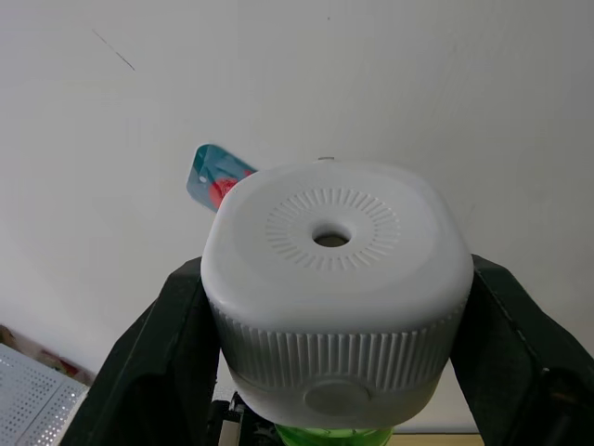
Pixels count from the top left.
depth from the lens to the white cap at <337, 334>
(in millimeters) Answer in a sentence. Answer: The distance from the camera to the white cap at <337, 334> is 64 mm.
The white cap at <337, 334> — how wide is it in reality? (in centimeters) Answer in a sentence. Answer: The width across the white cap at <337, 334> works out to 4.9 cm.
